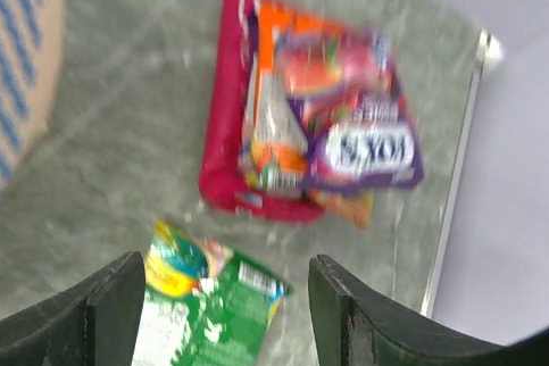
the green packet located at 196,360 L/R of the gripper ... Left
forward reach from the gripper tips to the green packet located at 196,360 ... 5.2cm
